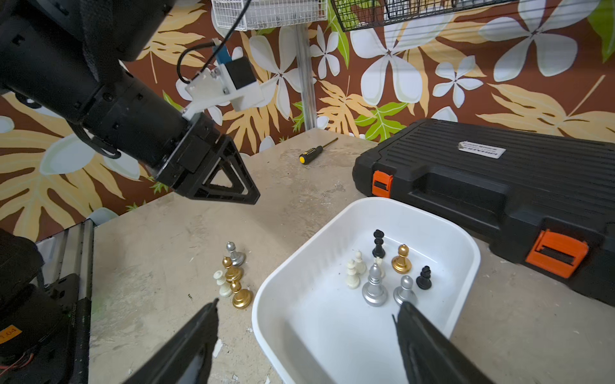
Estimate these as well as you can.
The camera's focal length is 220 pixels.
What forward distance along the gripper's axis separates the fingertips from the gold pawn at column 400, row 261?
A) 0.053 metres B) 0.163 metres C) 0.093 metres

B) 0.163 metres

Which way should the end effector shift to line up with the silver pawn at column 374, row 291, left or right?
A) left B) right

B) right

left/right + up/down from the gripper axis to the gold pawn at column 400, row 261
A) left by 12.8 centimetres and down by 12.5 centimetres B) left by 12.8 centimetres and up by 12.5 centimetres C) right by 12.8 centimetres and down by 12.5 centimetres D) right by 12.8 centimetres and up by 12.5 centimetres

C) right by 12.8 centimetres and down by 12.5 centimetres

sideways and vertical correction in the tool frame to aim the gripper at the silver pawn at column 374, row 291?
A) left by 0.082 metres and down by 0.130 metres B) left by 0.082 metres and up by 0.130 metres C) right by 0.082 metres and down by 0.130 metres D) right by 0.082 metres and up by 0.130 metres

C) right by 0.082 metres and down by 0.130 metres

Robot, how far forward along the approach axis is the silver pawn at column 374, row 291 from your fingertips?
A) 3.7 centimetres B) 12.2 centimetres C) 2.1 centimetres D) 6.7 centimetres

B) 12.2 centimetres

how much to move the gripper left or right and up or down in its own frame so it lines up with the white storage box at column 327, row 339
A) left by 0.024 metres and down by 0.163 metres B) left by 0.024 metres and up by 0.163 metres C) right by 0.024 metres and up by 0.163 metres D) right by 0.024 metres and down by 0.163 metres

D) right by 0.024 metres and down by 0.163 metres

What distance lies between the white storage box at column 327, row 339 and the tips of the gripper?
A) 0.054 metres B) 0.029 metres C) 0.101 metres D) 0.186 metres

D) 0.186 metres

